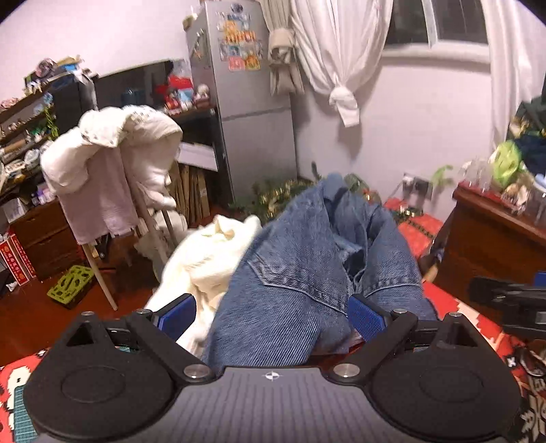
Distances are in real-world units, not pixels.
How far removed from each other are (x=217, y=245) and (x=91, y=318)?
0.177 metres

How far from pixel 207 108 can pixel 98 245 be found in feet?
3.650

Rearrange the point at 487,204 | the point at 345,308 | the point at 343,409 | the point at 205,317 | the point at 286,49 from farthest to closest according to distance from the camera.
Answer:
the point at 286,49, the point at 487,204, the point at 205,317, the point at 345,308, the point at 343,409

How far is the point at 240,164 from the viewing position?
154.7 cm

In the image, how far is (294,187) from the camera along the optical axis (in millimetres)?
1614

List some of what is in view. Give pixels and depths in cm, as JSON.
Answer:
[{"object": "cream sweater", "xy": [208, 259], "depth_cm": 24.4}, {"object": "blue jeans", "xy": [307, 273], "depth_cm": 19.9}, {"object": "grey fridge", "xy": [246, 119], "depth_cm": 144.0}]

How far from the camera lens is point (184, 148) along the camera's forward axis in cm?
139.6

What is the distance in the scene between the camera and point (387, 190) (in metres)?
1.280

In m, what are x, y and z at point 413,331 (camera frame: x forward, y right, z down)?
(0.081, 0.053, 0.035)

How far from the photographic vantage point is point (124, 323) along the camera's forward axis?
0.264 ft

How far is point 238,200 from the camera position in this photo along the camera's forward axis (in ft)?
5.362

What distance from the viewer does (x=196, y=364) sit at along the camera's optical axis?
0.202 ft

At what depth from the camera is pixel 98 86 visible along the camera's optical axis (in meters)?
1.215

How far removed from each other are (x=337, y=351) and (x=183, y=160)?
1.475 meters

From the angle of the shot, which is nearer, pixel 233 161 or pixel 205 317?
pixel 205 317

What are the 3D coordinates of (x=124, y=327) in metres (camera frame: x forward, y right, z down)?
(0.079, -0.055, 0.033)

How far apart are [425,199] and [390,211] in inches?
9.12
